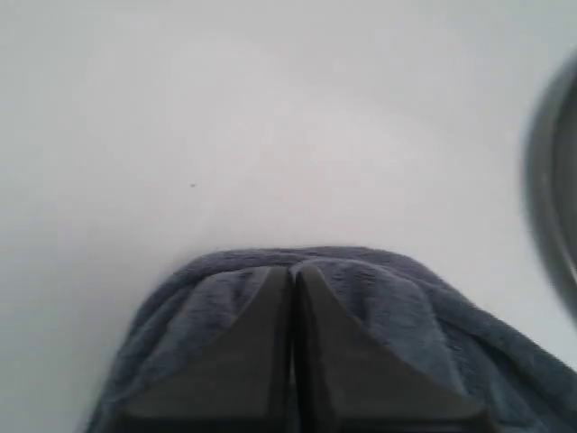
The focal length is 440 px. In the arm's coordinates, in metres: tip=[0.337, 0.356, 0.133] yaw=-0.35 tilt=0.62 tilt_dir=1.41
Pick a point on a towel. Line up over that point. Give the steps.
Towel: at (406, 298)
Spot straight below the gripper: (317, 318)
Offset right in the picture ≈ 0.037 m
Offset up in the picture ≈ 0.008 m
Picture right, in the arm's axes = (cos(yaw), sin(yaw)) = (cos(-0.35), sin(-0.35)) = (0.939, -0.343)
Picture up, in the arm's axes = (-sin(yaw), cos(yaw)) = (0.343, 0.939)
Move = offset right × picture right + offset up × picture up = 0.037 × (0.939, -0.343) + 0.008 × (0.343, 0.939) = (0.037, -0.005) m
Goal = tip + move = (0.337, 0.356) + (0.037, -0.005) = (0.374, 0.351) m
Distance to move = √(0.037² + (-0.005)²) = 0.037 m
Lined up to begin with (within 0.02 m)? 0.037 ≥ 0.02, so no
